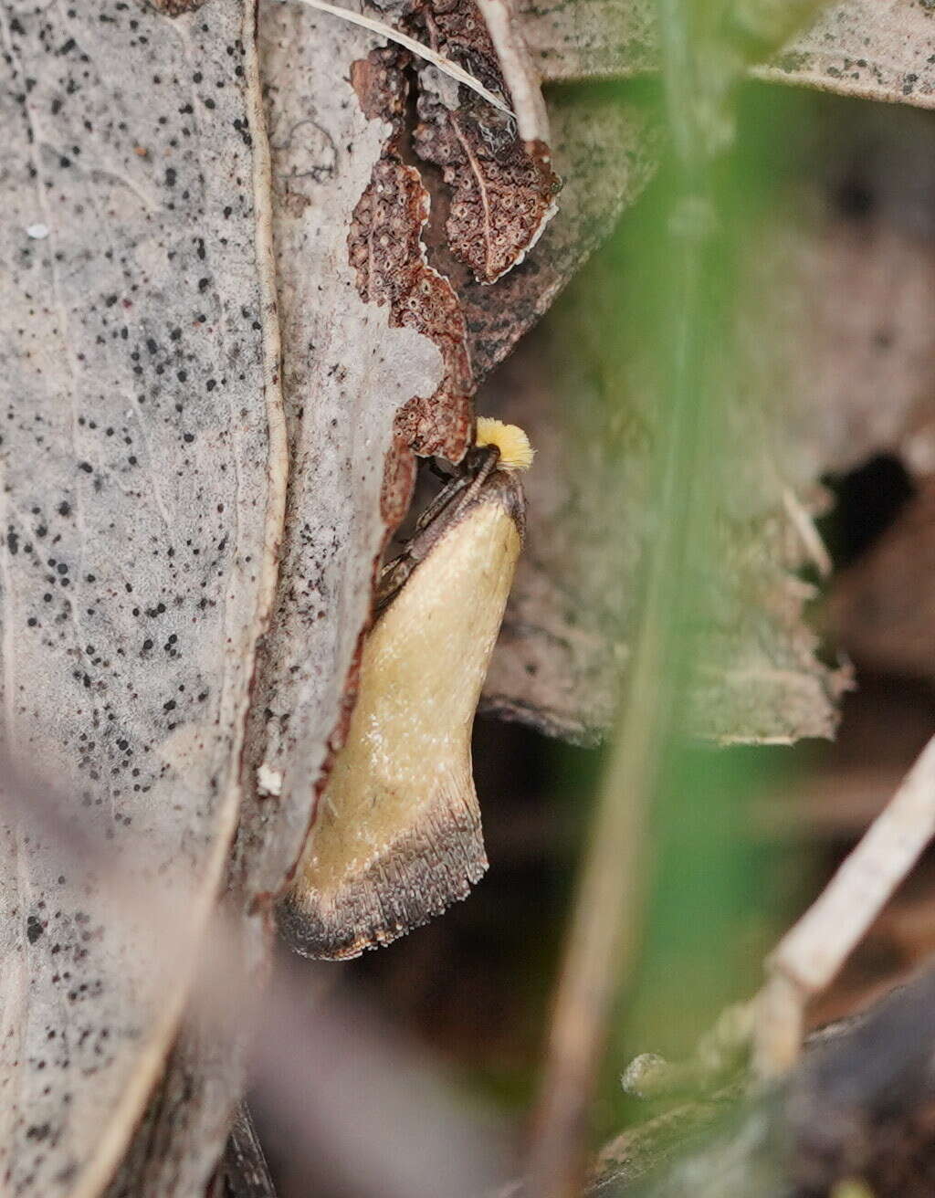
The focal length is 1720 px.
As far as I can tell, the moth is three centimetres from the camera.
A ruler laid along the moth would read about one centimetre.
